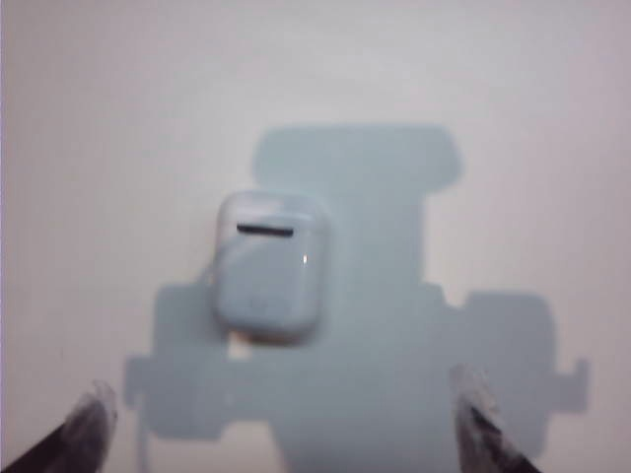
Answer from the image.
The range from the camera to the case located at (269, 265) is 17 cm.
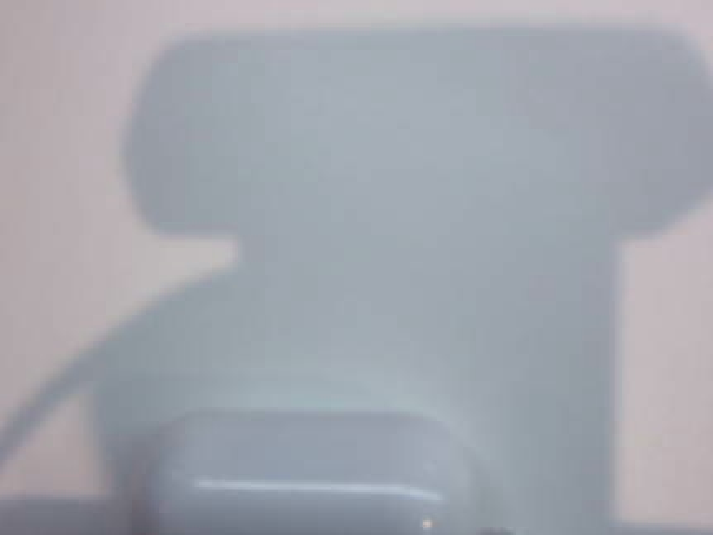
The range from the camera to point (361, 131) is 11 cm.
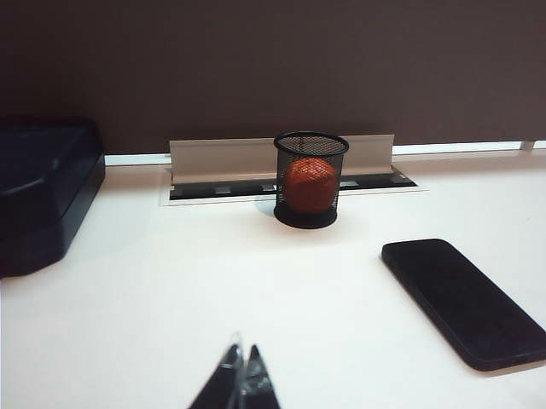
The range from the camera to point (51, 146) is 43 cm.
